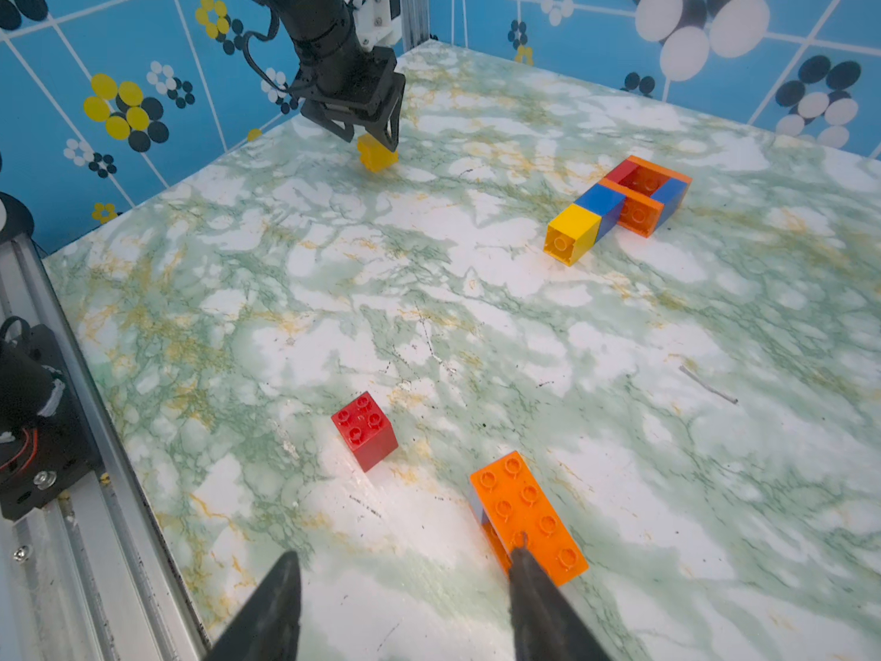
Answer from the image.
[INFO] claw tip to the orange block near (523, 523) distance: 0.136 metres
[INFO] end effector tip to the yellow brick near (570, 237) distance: 0.350 metres
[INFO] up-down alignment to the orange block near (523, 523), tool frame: down by 0.083 metres
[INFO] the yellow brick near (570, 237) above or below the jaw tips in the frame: above
